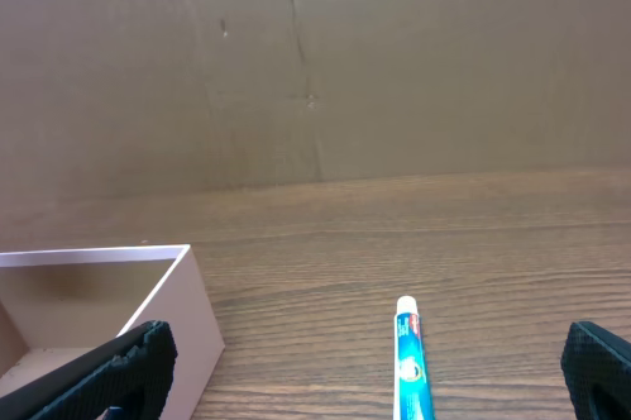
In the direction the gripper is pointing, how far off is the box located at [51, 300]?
19.9 cm
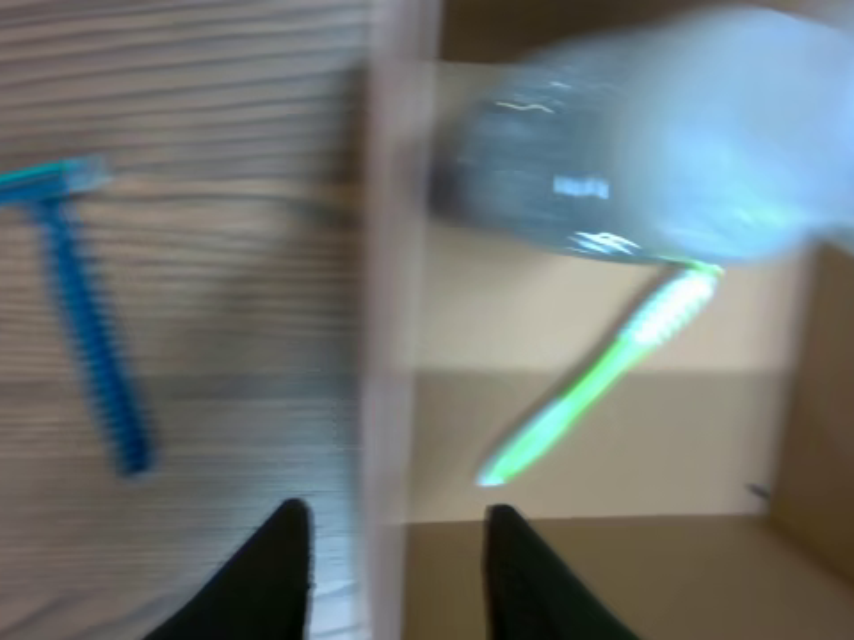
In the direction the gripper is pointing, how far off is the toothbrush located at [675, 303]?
14.3 cm
